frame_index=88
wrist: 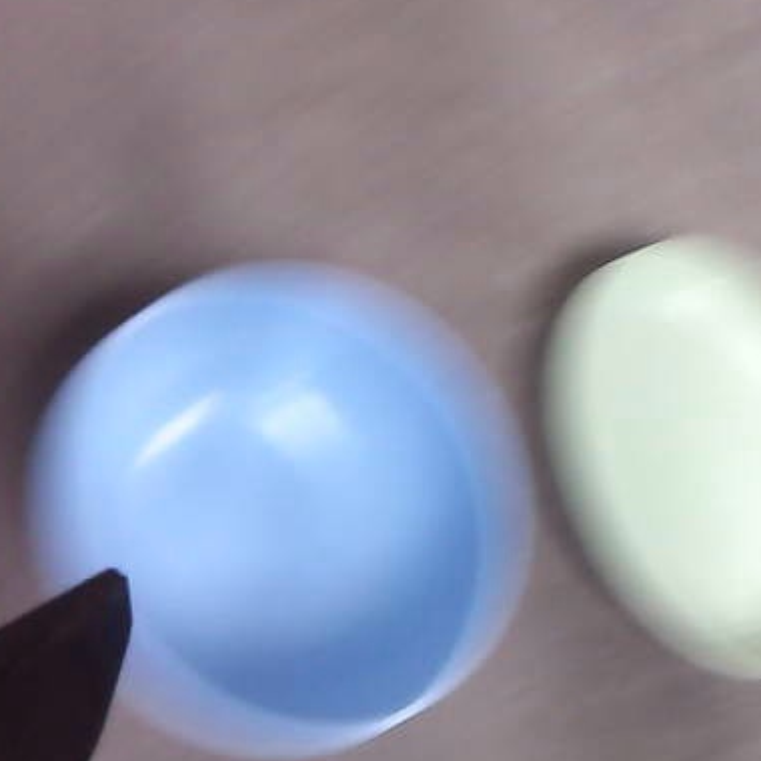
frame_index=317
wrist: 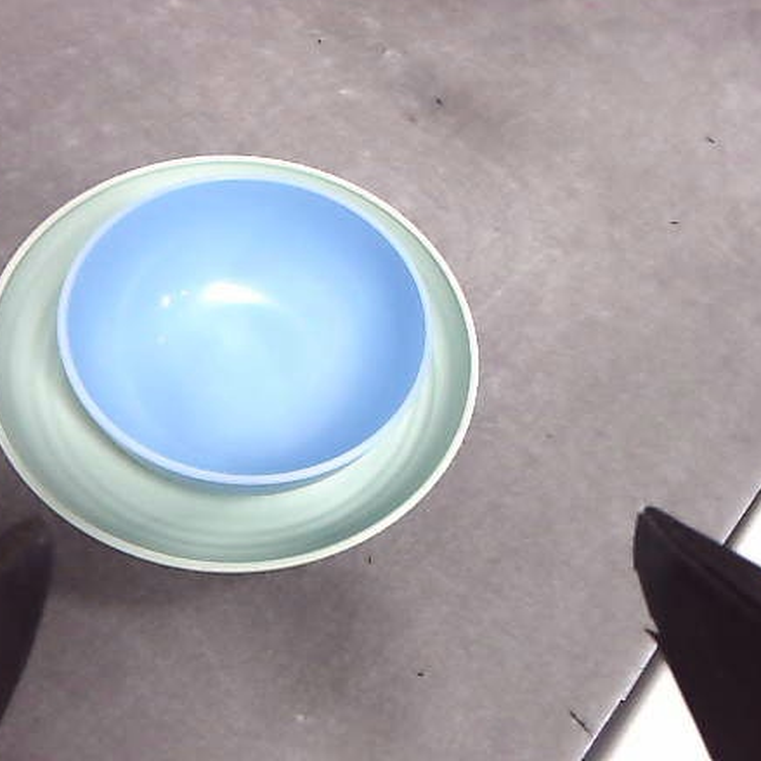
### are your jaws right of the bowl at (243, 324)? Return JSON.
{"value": true}

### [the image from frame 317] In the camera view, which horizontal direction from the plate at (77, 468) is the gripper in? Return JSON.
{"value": "right"}

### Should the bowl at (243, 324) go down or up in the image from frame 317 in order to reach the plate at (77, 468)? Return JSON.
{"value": "down"}

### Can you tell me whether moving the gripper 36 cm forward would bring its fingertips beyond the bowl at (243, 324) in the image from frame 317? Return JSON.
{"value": true}

